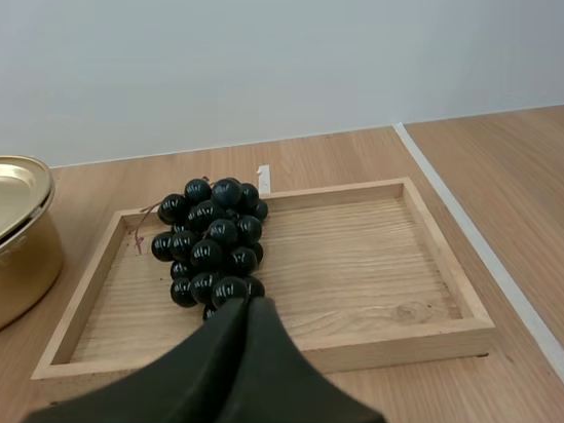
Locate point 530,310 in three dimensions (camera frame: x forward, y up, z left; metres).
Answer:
(0.246, -0.063, -0.158)

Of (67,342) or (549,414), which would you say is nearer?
(549,414)

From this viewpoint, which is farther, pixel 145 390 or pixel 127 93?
pixel 127 93

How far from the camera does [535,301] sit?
0.824 feet

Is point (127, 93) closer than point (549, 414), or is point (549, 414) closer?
point (549, 414)

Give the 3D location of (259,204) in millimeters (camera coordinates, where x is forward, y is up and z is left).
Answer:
(321, 5, 18)

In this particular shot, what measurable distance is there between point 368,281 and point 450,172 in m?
0.174

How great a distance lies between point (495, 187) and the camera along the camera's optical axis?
1.161 ft

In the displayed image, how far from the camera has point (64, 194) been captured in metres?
0.440

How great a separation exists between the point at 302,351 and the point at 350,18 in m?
0.339

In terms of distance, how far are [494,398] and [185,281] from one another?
0.187 meters

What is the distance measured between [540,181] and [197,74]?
359 millimetres

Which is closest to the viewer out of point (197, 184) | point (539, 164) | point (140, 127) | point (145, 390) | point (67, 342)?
point (145, 390)

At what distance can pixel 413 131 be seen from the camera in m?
0.458

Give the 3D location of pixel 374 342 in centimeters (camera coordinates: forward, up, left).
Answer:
(21.8, -7.2, -5.1)

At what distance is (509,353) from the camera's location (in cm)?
22.5

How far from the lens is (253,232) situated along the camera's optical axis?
0.274 metres

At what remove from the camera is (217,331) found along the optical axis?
0.091 metres

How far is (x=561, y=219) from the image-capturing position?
309mm

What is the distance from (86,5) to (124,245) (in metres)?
0.242

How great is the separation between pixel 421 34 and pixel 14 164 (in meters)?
0.410

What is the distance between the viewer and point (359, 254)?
0.971ft

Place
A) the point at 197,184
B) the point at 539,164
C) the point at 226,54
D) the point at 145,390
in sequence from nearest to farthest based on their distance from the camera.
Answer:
the point at 145,390, the point at 197,184, the point at 539,164, the point at 226,54
